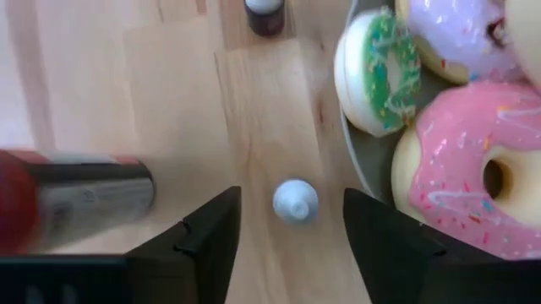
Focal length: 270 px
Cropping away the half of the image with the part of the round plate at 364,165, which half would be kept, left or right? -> Left
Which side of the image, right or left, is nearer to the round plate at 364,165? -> Right
